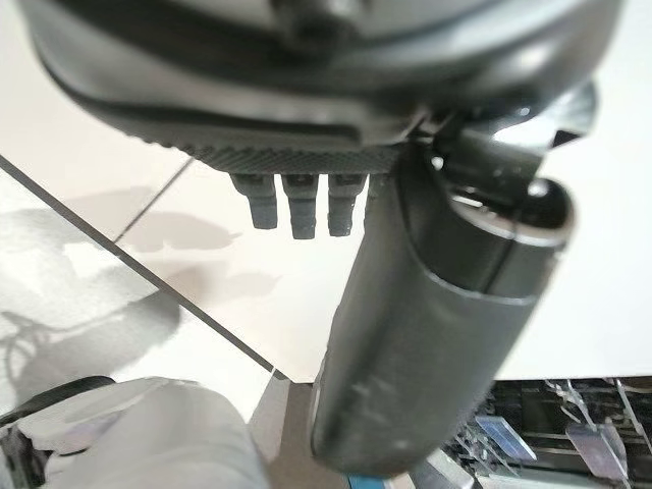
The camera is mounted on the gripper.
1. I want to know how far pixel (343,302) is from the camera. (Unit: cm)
6.8 centimetres
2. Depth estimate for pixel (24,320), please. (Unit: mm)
488 millimetres
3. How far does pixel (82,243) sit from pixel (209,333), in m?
0.292 metres
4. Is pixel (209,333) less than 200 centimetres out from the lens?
yep
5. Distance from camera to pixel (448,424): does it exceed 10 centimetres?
nope
